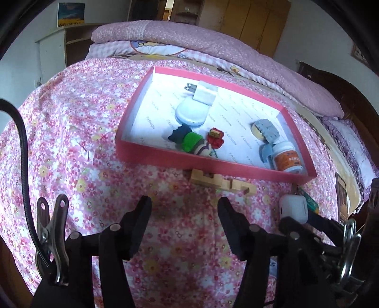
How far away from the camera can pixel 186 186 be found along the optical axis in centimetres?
14.2

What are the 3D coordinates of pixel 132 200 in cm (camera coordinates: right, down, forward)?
(-4.6, 3.5, 12.3)

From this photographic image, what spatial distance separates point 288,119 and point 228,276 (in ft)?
0.961

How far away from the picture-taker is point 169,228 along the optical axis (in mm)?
118

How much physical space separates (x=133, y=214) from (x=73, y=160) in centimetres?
9.1

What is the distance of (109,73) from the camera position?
28.3 cm

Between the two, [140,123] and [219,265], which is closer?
[219,265]

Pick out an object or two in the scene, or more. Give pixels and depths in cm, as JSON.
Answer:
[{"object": "orange label", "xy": [288, 160], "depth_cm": 15.0}, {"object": "white plug adapter", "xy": [205, 93], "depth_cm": 17.2}, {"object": "pale wooden block puzzle", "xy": [220, 182], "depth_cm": 14.4}, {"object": "small red toy", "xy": [215, 139], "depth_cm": 16.7}, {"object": "pale blue oval dish", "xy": [192, 112], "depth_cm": 17.8}, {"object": "pink tray", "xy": [165, 159], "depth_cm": 13.2}]

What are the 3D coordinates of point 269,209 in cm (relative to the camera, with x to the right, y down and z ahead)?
(10.4, 5.8, 14.6)

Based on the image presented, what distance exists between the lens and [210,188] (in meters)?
0.145

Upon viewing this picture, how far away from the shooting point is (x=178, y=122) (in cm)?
18.1

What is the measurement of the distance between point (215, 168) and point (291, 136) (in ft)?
0.682

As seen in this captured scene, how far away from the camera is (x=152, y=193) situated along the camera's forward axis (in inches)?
5.20

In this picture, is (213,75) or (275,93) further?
(275,93)

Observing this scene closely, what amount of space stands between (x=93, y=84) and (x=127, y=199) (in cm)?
25.7

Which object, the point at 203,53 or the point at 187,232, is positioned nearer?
the point at 187,232

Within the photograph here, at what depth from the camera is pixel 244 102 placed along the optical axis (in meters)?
0.252

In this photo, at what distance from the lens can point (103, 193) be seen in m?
0.118
